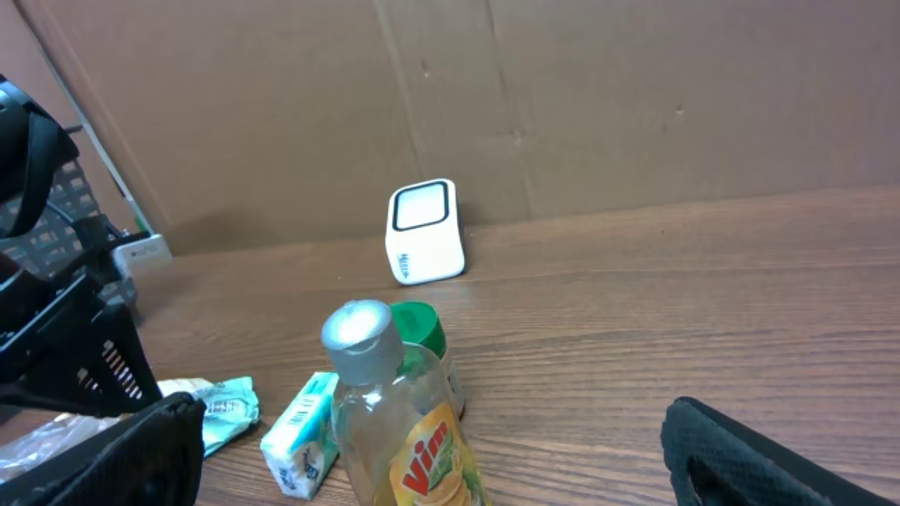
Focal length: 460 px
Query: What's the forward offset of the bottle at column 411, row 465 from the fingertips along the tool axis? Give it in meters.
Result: roughly 0.069 m
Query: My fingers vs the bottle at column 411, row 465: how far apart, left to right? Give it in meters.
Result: 0.016 m to the left
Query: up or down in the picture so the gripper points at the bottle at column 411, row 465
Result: down
